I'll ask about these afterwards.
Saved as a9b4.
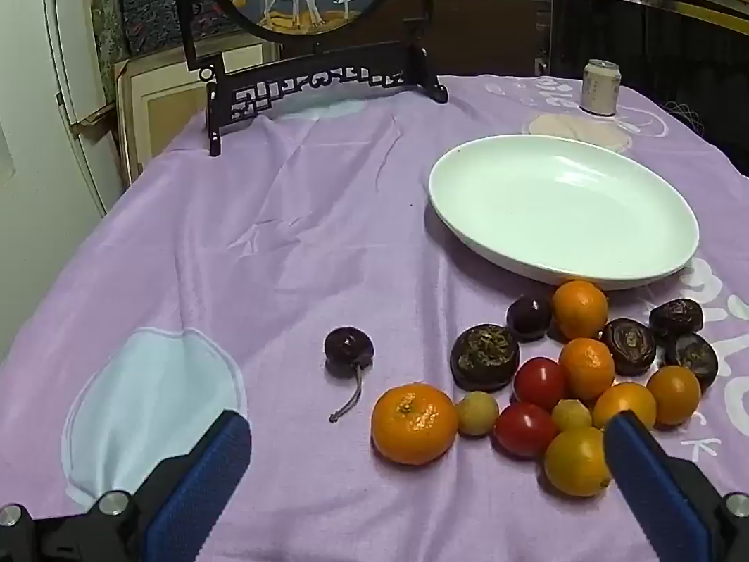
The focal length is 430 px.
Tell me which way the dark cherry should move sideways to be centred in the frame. left
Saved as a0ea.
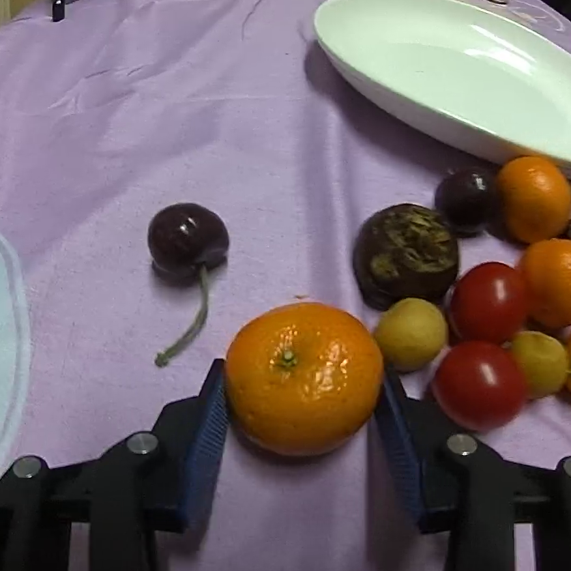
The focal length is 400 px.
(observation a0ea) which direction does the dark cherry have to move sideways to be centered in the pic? right
